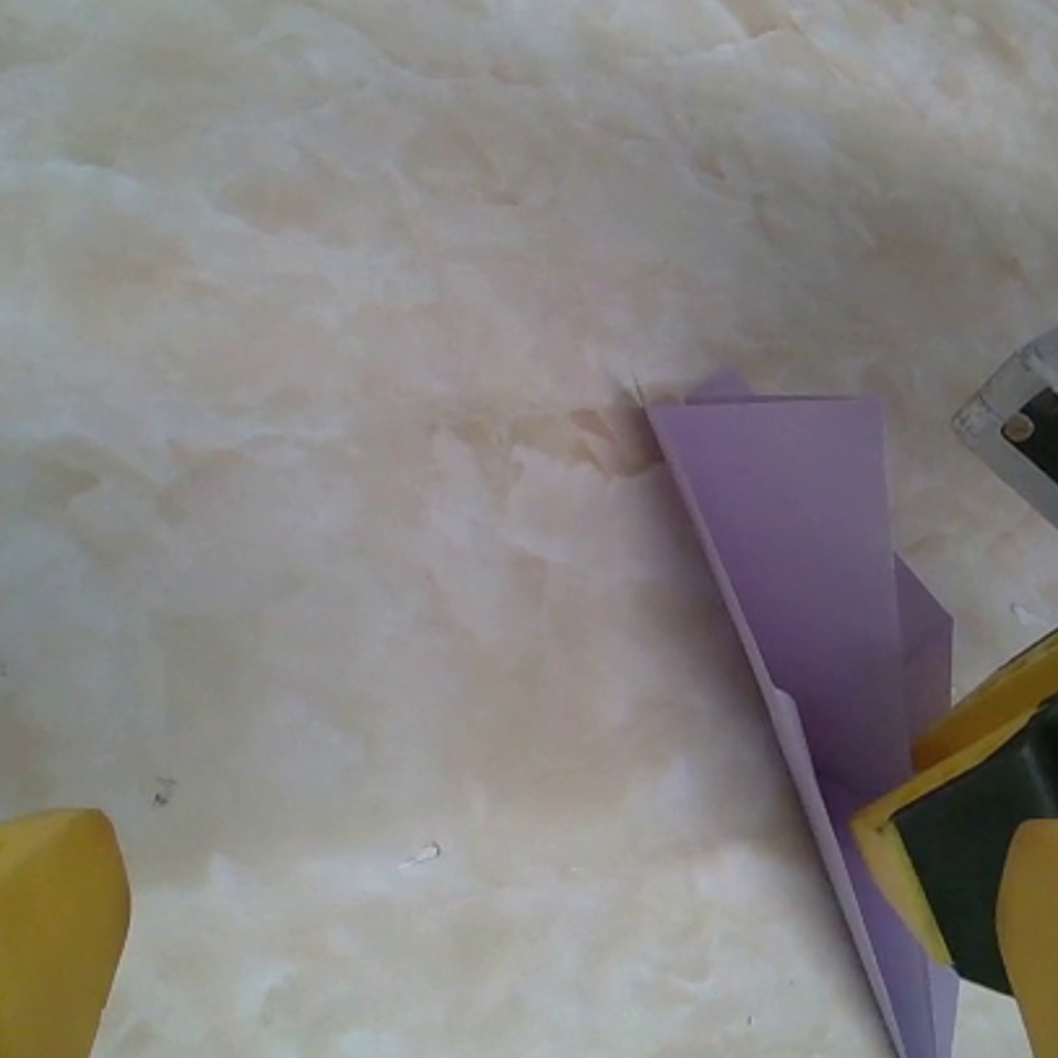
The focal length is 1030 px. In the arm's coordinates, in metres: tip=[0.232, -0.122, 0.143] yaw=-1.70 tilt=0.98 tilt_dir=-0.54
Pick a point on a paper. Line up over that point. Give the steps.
Paper: at (846, 635)
Spot straight below the gripper: (216, 904)
Error right in the image ≈ 0.142 m
Error up in the image ≈ 0.067 m
Image right, in the arm's axes = (cos(yaw), sin(yaw)) = (cos(-1.70), sin(-1.70)) = (-0.129, -0.992)
Image up, in the arm's axes = (-sin(yaw), cos(yaw)) = (0.992, -0.129)
Move = error right × image right + error up × image up = 0.142 × (-0.129, -0.992) + 0.067 × (0.992, -0.129) = (0.048, -0.150) m
Goal = tip + move = (0.232, -0.122) + (0.048, -0.150) = (0.280, -0.272) m
Length of the move = √(0.048² + (-0.150)²) = 0.157 m
Lined up already (within 0.02 m)? 0.157 ≥ 0.02, so no
